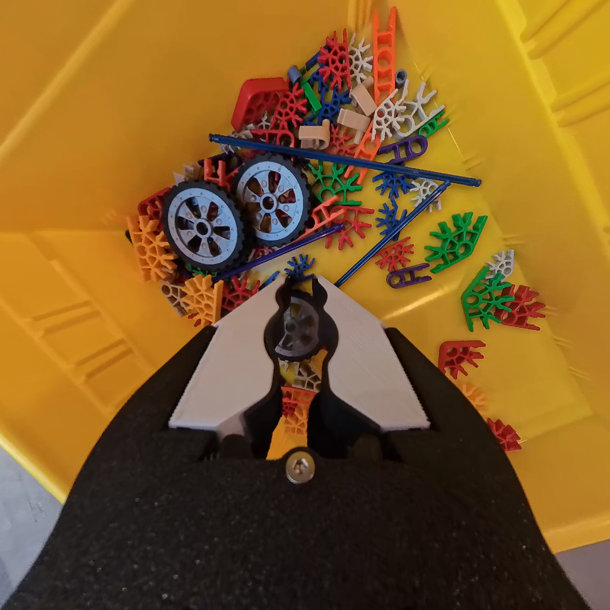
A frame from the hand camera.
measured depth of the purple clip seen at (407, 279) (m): 0.15
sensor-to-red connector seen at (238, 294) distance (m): 0.15
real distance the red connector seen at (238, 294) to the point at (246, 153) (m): 0.08
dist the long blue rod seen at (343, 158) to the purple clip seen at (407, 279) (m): 0.08
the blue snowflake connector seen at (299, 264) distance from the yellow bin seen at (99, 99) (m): 0.10
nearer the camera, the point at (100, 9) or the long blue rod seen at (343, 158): point at (100, 9)
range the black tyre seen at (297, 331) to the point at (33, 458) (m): 0.11
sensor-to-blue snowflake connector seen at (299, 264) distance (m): 0.15
